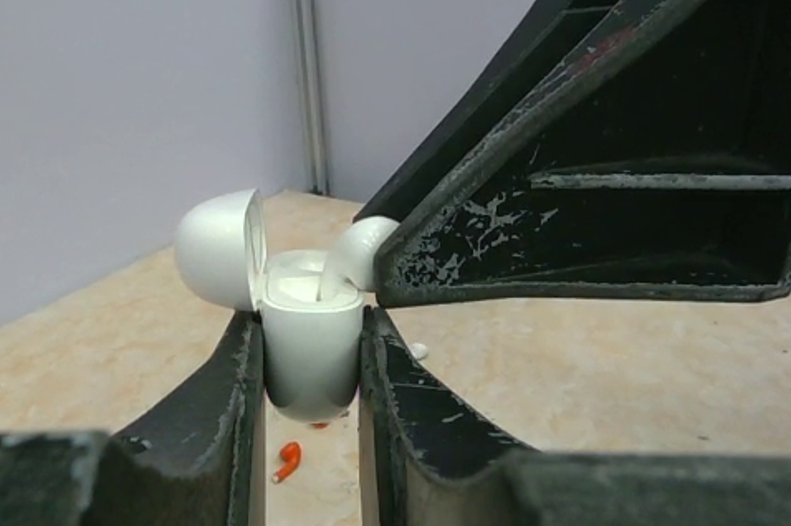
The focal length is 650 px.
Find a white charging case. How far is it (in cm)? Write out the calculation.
Position in the image: (311, 336)
Opposite edges: (185, 280), (362, 324)
Size in pixels = sqrt((362 - 185)**2 + (324 - 280)**2) = 182 px
Actual size ~ 3.6 cm
Depth = focal length * actual size / size in pixels = 650 * 3.6 / 182 = 12.9 cm
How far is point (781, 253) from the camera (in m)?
0.120
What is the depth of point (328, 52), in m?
0.946
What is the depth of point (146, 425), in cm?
8.4
